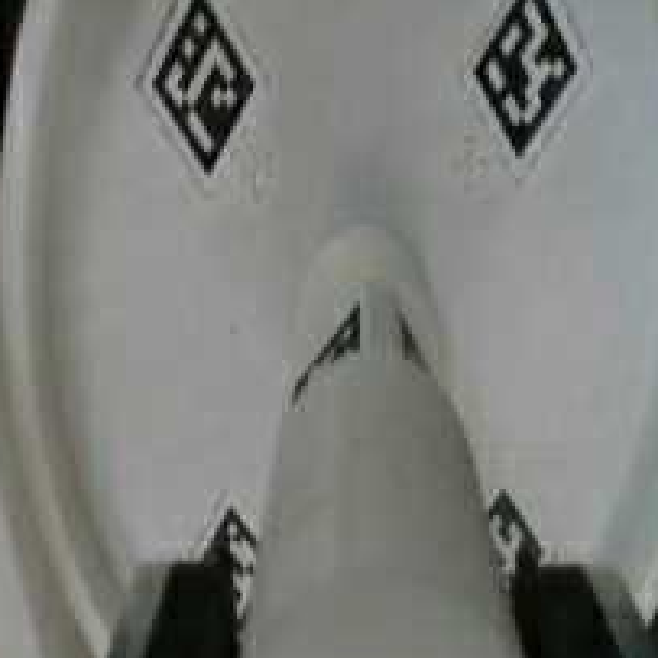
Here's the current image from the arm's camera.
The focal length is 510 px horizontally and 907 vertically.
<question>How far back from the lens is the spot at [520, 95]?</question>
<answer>approximately 0.146 meters</answer>
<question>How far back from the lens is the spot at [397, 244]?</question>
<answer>approximately 0.153 meters</answer>
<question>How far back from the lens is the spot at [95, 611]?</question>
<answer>approximately 0.169 meters</answer>
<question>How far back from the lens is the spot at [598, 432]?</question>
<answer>approximately 0.166 meters</answer>
